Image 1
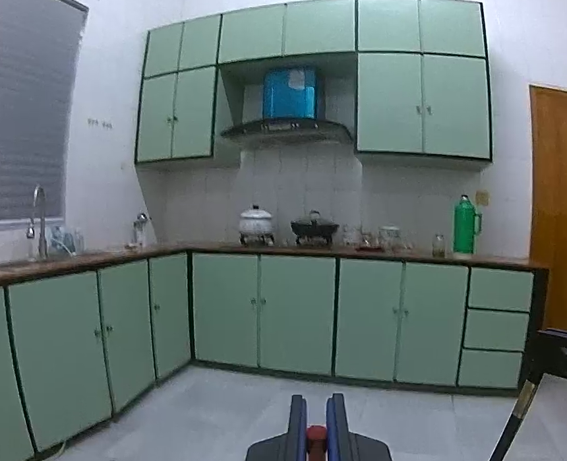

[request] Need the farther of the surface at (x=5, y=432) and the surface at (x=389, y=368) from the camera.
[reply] surface at (x=389, y=368)
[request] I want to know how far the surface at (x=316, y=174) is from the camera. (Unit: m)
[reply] 2.76
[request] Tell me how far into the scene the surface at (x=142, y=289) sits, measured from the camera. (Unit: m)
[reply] 2.01
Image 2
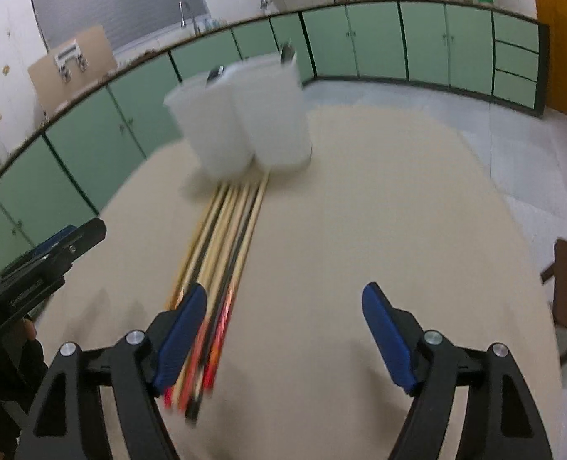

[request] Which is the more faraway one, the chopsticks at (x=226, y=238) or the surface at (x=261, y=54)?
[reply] surface at (x=261, y=54)
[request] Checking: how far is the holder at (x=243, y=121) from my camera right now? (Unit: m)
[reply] 0.26
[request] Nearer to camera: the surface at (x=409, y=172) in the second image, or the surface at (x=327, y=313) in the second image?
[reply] surface at (x=327, y=313) in the second image
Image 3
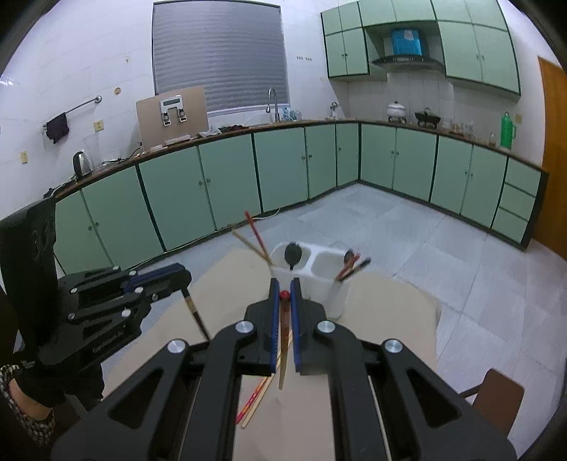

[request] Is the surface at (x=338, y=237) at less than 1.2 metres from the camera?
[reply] no
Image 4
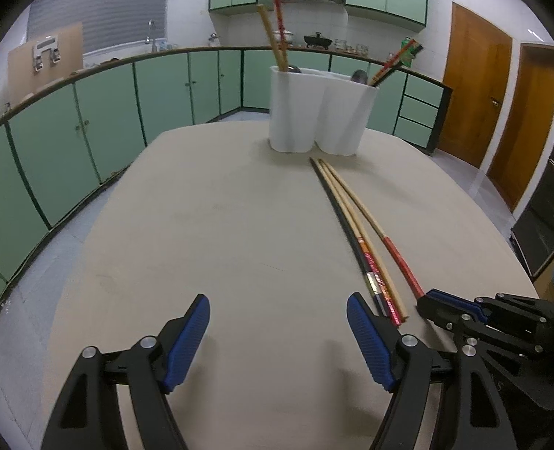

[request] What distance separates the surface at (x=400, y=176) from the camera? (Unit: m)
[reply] 0.30
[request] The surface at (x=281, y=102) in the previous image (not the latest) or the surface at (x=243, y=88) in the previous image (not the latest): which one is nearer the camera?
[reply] surface at (x=243, y=88) in the previous image (not the latest)
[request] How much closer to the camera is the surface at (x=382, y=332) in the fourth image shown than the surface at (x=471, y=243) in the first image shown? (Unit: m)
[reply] 1.95
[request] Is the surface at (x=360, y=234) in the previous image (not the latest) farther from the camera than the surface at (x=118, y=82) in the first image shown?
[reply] no
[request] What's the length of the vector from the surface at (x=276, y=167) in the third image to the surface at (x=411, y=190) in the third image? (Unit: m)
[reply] 1.41
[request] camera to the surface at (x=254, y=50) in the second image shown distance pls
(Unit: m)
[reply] 1.54
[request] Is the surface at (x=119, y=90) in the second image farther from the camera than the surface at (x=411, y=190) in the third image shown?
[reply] no
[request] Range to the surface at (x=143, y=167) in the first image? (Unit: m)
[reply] 2.83
